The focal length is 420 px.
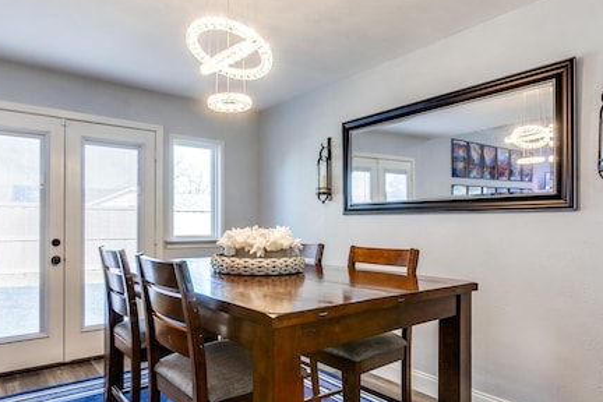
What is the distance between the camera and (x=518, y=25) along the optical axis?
244 cm

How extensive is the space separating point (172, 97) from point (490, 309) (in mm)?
3075

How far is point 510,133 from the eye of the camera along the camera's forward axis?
95.2 inches

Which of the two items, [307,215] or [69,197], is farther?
[307,215]

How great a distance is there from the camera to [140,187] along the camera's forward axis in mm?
3564

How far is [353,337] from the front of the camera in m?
1.31

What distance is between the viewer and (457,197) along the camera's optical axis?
2663 millimetres

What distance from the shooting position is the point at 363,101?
331 cm

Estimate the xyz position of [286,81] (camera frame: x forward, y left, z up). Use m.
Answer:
(3.55, 0.13, 0.99)

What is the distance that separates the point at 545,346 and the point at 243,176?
2949 millimetres

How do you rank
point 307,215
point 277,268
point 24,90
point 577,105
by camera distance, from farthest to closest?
point 307,215, point 24,90, point 577,105, point 277,268

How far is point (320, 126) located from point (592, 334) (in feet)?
7.89

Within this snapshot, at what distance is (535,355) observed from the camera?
7.50 ft

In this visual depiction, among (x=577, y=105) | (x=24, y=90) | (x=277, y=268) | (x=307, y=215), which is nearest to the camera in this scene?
(x=277, y=268)

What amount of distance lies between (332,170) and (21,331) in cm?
272

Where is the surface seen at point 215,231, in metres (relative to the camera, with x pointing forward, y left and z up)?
(4.06, 0.86, -0.30)

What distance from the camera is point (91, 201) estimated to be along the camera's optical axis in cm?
328

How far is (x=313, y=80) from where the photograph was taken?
139 inches

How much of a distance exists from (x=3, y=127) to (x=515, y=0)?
3.38 m

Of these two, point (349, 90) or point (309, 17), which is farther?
point (349, 90)

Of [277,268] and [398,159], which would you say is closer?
[277,268]

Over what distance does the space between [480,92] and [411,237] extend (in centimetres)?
101

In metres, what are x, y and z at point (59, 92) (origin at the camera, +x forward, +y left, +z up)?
(3.17, 1.90, 0.84)
